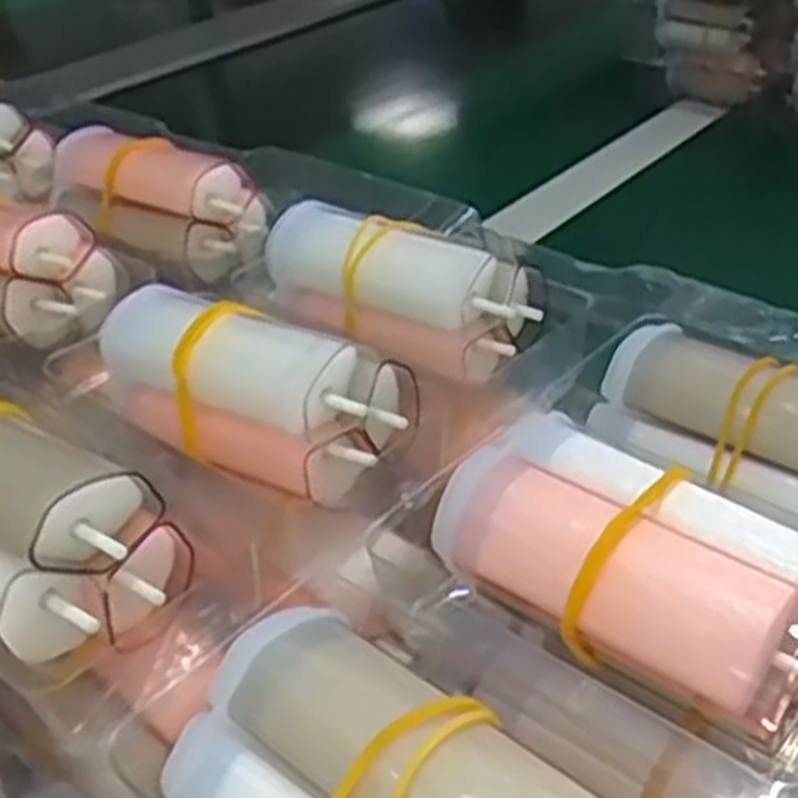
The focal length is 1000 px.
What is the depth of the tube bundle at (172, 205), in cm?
29.3
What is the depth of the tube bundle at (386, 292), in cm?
24.6
